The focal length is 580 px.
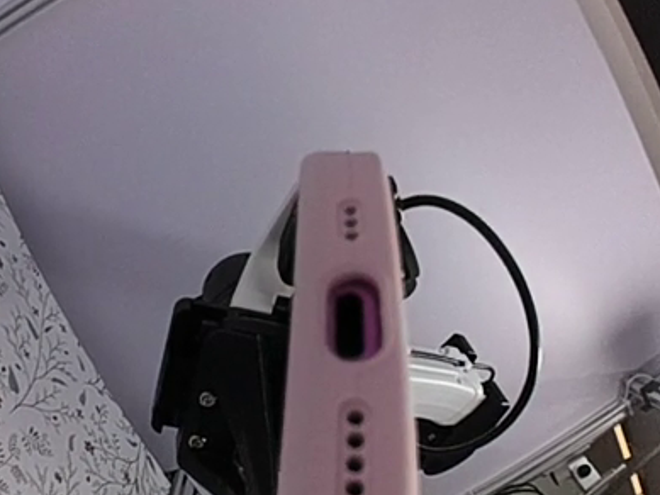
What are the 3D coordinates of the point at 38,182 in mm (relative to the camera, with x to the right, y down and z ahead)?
(-426, -93, 769)

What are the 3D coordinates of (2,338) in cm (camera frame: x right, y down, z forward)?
(-35.6, 10.1, 55.8)

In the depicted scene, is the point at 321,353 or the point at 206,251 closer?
the point at 321,353

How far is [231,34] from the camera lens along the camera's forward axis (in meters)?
0.783

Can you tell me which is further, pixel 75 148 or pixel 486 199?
pixel 486 199

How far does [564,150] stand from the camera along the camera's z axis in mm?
853

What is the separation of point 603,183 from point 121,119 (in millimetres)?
751

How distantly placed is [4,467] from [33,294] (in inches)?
11.22

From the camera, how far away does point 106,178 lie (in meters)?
0.781

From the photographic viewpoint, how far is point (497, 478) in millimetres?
890

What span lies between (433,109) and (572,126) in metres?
0.236

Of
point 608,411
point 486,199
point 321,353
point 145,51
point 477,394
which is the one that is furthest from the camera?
point 608,411

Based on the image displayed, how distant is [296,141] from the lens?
2.645ft

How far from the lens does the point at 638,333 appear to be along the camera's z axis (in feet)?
2.950

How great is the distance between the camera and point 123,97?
774mm

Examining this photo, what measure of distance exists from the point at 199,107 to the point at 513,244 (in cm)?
50.9

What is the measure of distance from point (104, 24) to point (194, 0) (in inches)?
5.42

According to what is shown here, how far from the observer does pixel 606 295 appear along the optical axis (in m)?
0.885

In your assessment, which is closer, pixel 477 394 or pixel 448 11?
pixel 477 394

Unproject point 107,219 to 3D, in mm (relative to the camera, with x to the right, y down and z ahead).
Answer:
(-317, -39, 786)

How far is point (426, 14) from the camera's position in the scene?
81.1 centimetres

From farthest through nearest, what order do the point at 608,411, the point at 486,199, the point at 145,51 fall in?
1. the point at 608,411
2. the point at 486,199
3. the point at 145,51

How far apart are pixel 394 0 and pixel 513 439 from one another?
0.720 metres
